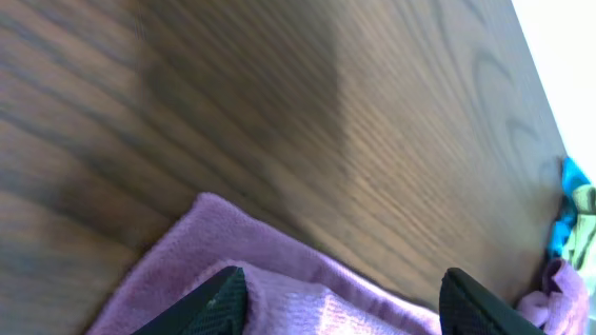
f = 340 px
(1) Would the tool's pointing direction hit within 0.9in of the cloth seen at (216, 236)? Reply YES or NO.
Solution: NO
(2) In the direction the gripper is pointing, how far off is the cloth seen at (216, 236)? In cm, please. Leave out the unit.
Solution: 4.2
